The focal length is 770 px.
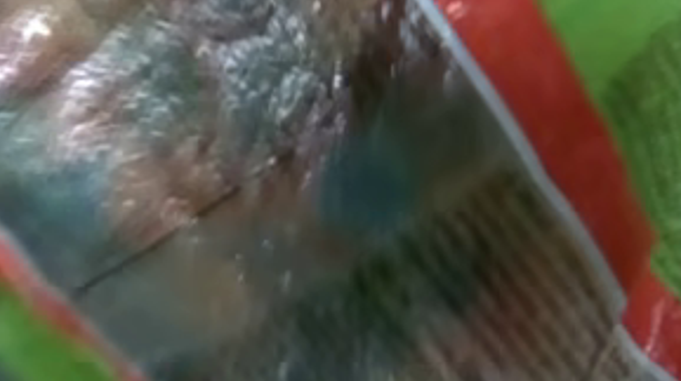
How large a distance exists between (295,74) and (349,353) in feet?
0.173

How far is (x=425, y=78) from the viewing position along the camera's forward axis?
12.7 cm

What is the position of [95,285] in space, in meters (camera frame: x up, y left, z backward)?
(-0.017, 0.045, -0.135)

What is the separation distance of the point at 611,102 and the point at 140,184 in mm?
78

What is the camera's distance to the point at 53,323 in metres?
0.136

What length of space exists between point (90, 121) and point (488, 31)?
0.216 ft

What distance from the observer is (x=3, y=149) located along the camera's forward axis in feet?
0.405

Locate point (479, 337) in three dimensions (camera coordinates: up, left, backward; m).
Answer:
(-0.026, -0.024, -0.143)

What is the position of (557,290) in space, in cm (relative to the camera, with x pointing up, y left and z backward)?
(-1.7, -3.6, -14.1)

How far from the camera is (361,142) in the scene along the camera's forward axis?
0.425ft

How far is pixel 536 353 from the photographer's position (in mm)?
145

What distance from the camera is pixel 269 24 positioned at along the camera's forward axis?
0.122 meters

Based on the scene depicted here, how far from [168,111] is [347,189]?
0.108 ft

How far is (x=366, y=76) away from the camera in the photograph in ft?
0.413

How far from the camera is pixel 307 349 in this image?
0.466 ft

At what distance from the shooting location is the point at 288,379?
0.473ft

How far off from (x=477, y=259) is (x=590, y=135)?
27mm

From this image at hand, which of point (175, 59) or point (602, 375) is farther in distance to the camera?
point (602, 375)

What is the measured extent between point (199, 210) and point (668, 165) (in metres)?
0.077

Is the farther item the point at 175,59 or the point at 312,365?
the point at 312,365

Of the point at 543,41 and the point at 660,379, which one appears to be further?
the point at 660,379
